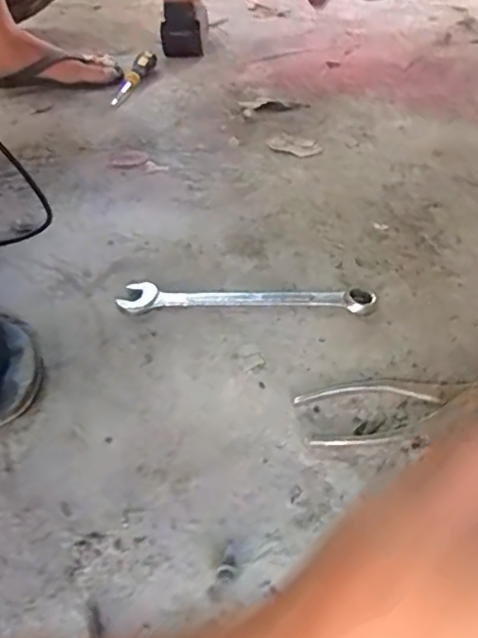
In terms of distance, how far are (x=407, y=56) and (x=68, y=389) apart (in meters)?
0.931

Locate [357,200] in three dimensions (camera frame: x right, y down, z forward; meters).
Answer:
(0.139, -0.139, 0.666)

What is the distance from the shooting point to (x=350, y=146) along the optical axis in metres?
0.784

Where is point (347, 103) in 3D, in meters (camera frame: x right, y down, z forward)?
(0.176, -0.348, 0.914)

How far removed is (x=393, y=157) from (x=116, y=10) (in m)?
0.979

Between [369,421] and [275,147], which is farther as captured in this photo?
[275,147]

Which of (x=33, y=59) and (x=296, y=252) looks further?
(x=33, y=59)

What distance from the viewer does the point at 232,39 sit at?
1157 mm

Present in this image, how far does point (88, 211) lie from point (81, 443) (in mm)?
312

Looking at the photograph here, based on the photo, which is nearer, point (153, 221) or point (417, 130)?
point (153, 221)

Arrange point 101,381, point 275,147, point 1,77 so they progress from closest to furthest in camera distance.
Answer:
point 101,381, point 275,147, point 1,77

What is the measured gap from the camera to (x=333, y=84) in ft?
3.169

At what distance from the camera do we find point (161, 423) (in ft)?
1.424

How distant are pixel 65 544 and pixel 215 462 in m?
0.107

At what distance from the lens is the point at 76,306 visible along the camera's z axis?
1.780 ft

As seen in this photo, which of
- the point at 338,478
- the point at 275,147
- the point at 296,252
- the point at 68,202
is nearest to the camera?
the point at 338,478

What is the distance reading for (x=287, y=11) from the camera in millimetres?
1271

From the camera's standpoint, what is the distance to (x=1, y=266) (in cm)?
58.5

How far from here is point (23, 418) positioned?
44.4 cm

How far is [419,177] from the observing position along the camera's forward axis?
717mm

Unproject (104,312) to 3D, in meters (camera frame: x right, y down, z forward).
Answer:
(-0.123, -0.006, 0.534)

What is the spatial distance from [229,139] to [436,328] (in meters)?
0.446

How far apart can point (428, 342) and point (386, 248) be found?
5.74 inches
